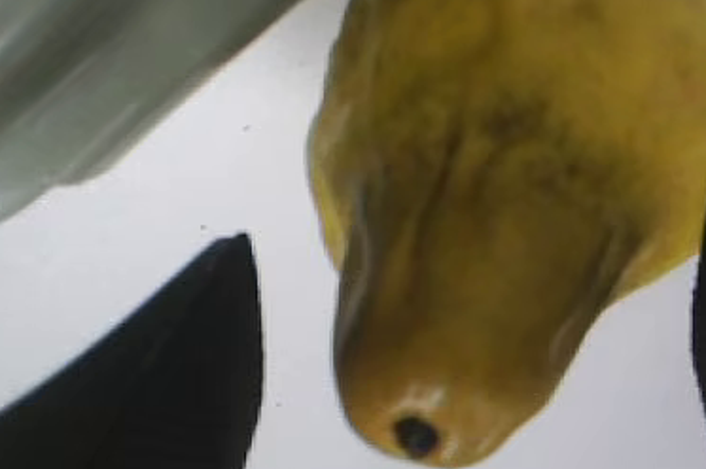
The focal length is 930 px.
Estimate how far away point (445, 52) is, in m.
0.129
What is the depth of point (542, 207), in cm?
11.7
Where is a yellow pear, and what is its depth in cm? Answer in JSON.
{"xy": [529, 125], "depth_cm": 12.1}
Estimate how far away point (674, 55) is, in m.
0.131
